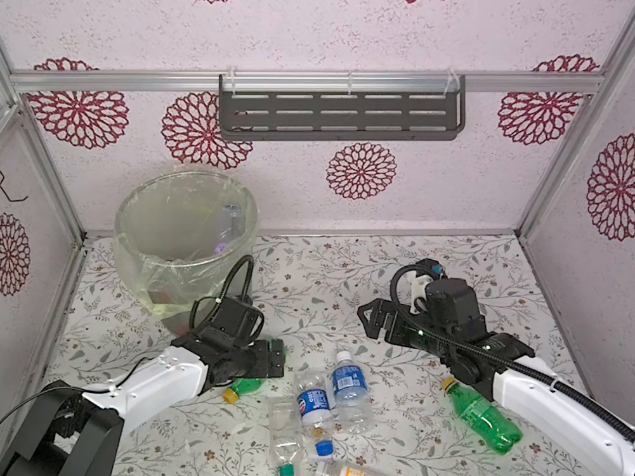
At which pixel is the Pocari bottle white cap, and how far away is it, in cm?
(351, 409), 93.4 cm
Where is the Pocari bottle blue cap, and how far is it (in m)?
(312, 397), 0.881 m
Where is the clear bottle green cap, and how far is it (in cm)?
(286, 409), 88.2 cm
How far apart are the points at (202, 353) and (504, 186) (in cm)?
90.6
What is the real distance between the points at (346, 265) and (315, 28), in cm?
53.0
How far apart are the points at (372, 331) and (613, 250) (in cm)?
58.8
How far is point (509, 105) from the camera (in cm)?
101.4
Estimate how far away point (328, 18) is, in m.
0.870
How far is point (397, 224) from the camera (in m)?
1.270
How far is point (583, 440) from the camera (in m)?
0.485
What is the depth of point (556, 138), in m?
1.073
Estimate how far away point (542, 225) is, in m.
1.221
